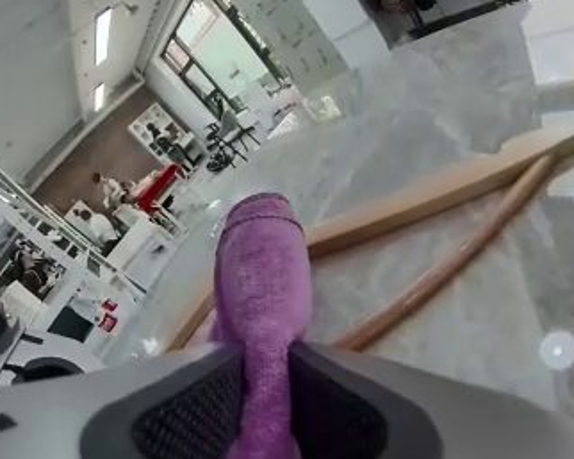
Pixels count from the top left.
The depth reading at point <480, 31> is 23.8 centimeters.
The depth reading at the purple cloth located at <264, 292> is 10.2 centimeters.
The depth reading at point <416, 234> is 14.6 centimeters.
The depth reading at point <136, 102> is 488.6 centimeters.
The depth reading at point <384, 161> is 20.6 centimeters.
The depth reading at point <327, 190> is 23.1 centimeters.
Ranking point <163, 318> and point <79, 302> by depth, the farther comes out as point <79, 302>.
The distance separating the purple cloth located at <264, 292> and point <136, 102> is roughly 637.3 centimeters.
